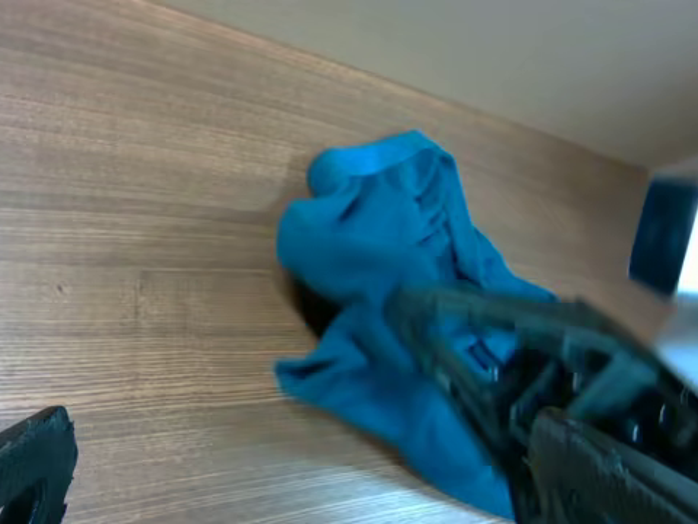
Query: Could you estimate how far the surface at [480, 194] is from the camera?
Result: Its depth is about 622 mm.
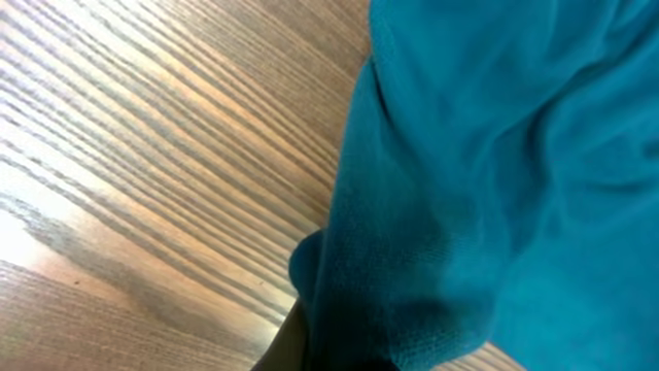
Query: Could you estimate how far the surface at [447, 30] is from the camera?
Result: Its depth is about 206 mm.
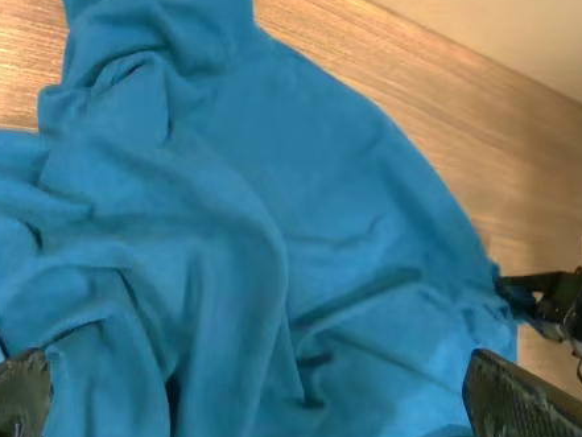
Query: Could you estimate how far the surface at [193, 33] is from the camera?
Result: Its depth is about 319 mm.
